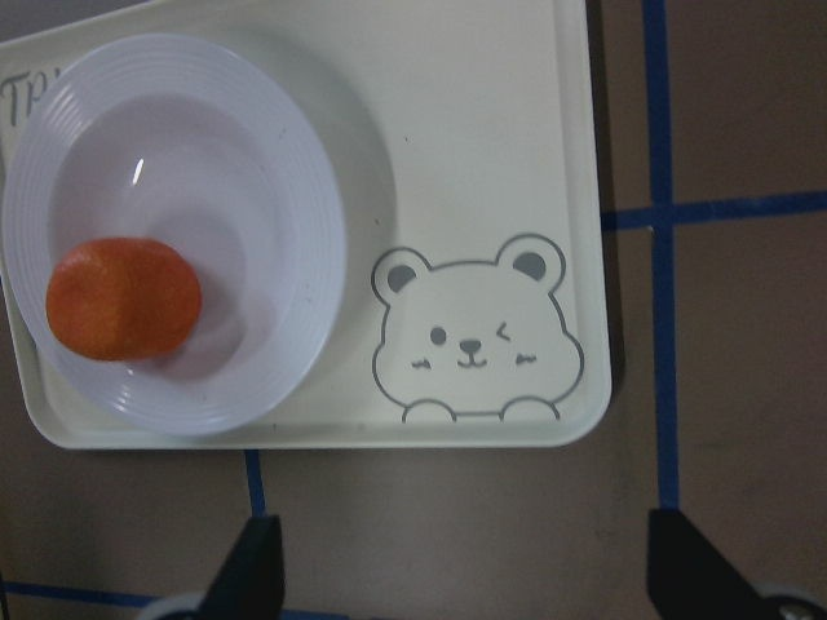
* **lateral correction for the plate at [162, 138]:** 15.8 centimeters to the left
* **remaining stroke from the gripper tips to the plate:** 19.9 centimeters
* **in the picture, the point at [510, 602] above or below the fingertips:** below
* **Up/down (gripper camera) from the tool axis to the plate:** up
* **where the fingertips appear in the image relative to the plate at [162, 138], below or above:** below
